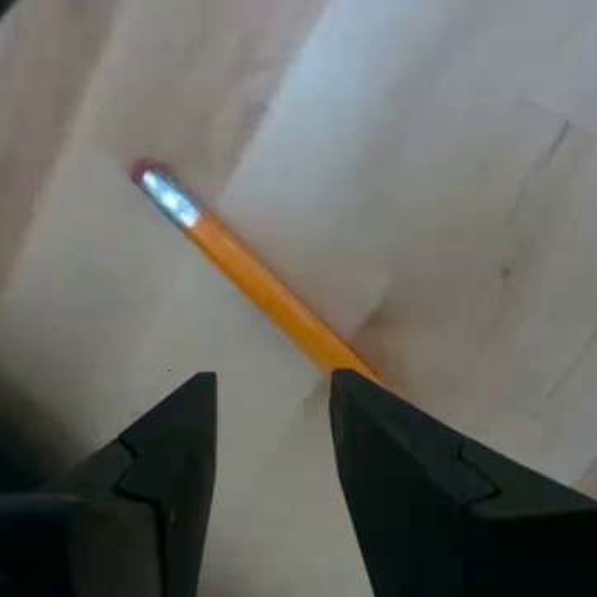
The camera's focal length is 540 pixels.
The up/down offset of the silver ferrule @ 169,198 from the tool axis, in the end effector's frame, is 35 mm up.
The left/right gap between the gripper fingers and the silver ferrule @ 169,198 measures 25 mm left.
Projected onto the approach axis, the distance from the fingertips to the silver ferrule @ 169,198 comes to 38 mm.
